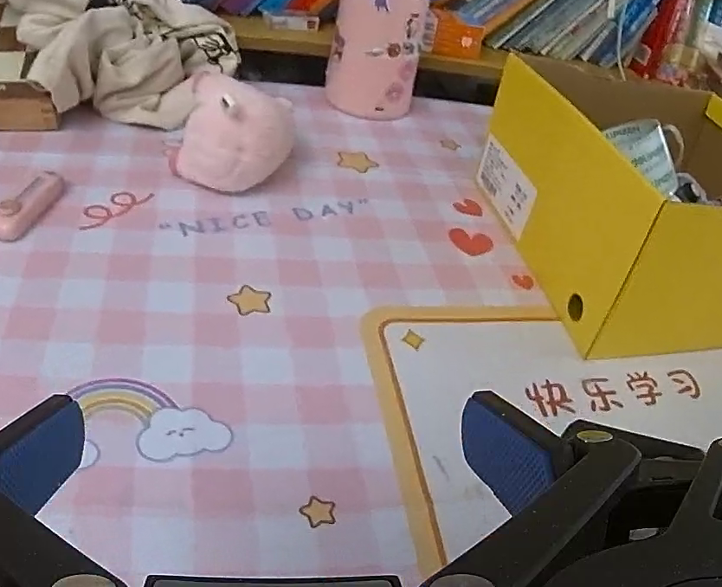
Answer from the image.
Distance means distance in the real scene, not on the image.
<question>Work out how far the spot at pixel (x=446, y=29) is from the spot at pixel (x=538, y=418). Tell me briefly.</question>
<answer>Estimated: 476 mm.</answer>
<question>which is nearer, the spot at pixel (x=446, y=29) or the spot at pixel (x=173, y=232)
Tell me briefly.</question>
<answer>Pretty sure it's the spot at pixel (x=173, y=232).</answer>
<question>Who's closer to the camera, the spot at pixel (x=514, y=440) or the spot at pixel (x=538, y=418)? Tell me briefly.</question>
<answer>The spot at pixel (x=514, y=440) is nearer.</answer>
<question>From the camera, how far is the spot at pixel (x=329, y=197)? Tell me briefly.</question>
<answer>Approximately 480 mm.</answer>
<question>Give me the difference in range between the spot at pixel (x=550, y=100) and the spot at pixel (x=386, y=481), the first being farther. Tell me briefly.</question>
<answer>Roughly 125 mm.</answer>
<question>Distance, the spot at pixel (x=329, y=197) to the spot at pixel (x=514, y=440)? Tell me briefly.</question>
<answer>Around 377 mm.</answer>
